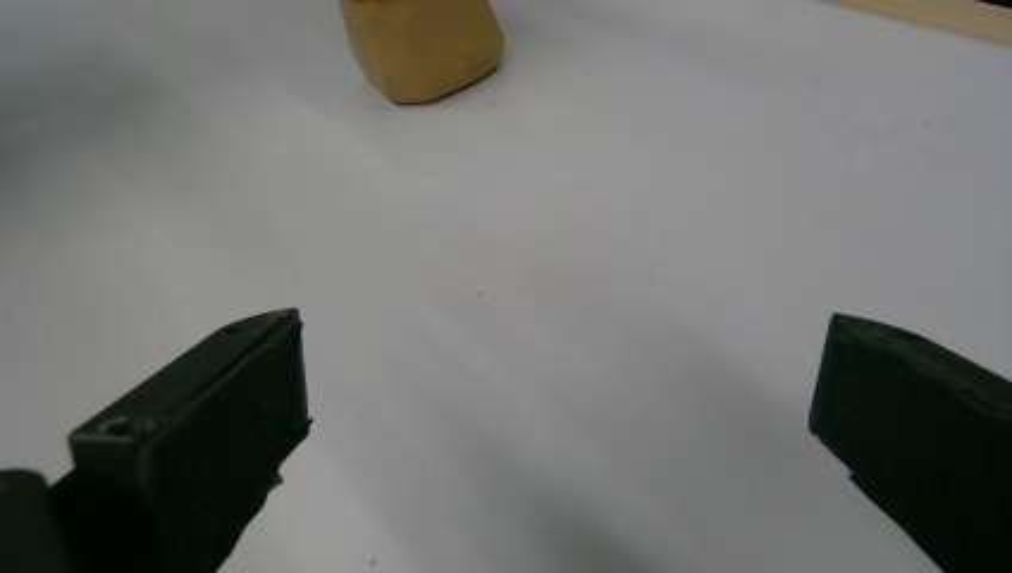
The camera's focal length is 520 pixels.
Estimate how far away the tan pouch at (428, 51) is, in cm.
27.8
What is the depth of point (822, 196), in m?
0.212
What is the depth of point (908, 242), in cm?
19.4
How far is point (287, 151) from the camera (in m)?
0.274
